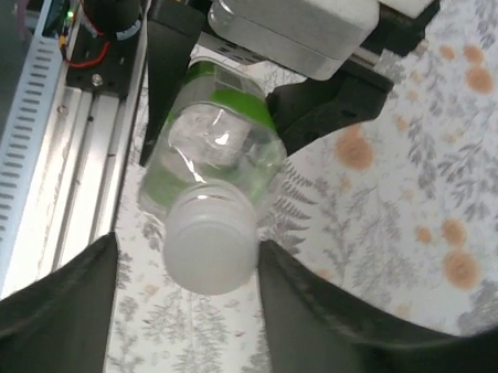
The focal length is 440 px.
Input: If you pan a magnifier upward starting at the photo's bottom edge, which of the white cap at (210,248) or the bottle at (210,182) does it pass over first?
A: the bottle B: the white cap
Output: B: the white cap
Input: Compared with the white cap at (210,248), does the bottle at (210,182) have more room between it and the photo's bottom edge?
A: yes B: no
Output: A: yes
